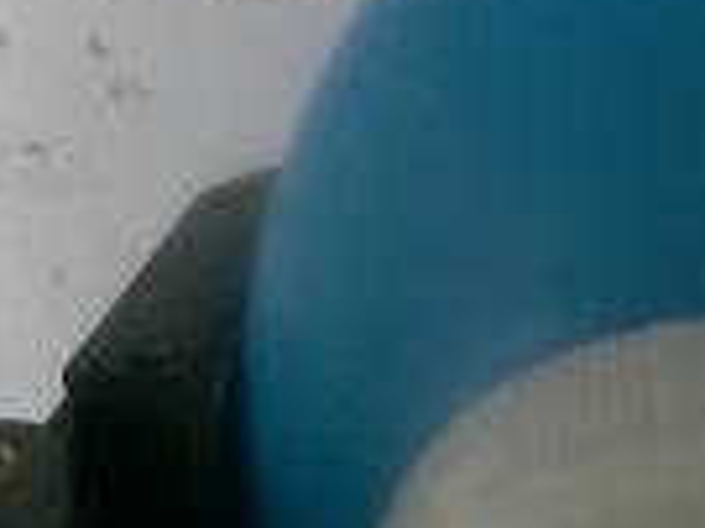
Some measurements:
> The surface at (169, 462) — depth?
3.1 inches
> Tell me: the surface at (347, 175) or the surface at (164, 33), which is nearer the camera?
the surface at (347, 175)
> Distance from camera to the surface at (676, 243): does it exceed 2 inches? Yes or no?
yes
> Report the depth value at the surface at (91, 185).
9.7 inches
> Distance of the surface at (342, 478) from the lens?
3.0 inches
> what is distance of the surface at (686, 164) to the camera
2.6 inches
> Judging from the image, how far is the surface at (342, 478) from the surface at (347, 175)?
0.8 inches
